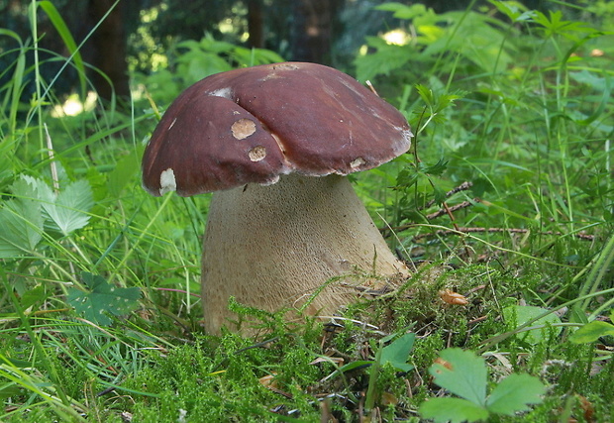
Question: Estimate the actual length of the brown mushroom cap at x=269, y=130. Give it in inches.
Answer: Around 5.2 inches, longest side.

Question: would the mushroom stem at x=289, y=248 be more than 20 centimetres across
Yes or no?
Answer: No.

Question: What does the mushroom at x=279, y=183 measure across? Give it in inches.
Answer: Around 5.5 inches across.

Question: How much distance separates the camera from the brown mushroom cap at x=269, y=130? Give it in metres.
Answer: Estimated at 0.387 metres.

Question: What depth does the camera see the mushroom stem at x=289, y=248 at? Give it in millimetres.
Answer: Looks like 428 millimetres.

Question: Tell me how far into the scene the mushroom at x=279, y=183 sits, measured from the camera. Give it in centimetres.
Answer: I'd estimate 43.0 centimetres.

